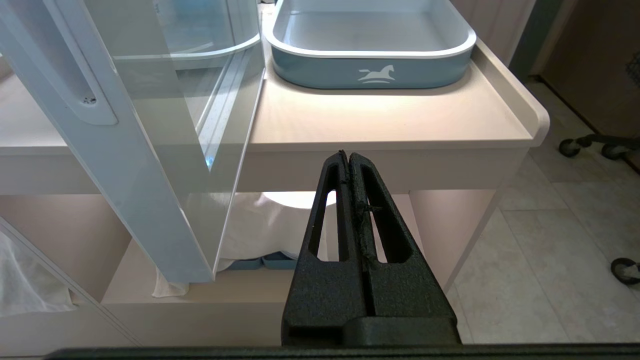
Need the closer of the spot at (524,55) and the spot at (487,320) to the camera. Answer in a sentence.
Of the spot at (524,55) and the spot at (487,320), the lower depth value goes to the spot at (487,320).
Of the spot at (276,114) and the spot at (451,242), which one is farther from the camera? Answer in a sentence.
Given the spot at (451,242) and the spot at (276,114), the farther one from the lens is the spot at (451,242).
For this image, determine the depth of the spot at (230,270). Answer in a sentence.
The distance between the lens and the spot at (230,270) is 82.3 cm.
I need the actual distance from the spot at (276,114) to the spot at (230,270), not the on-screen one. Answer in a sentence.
Taking depth into account, the spot at (276,114) and the spot at (230,270) are 51.2 cm apart.
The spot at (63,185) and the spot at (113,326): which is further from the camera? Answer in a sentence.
Between the spot at (63,185) and the spot at (113,326), the one lying at greater depth is the spot at (113,326).
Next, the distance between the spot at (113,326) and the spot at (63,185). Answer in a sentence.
The real-world distance between the spot at (113,326) and the spot at (63,185) is approximately 57.3 cm.
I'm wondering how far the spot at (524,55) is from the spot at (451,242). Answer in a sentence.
distance from the spot at (451,242) to the spot at (524,55) is roughly 212.2 cm
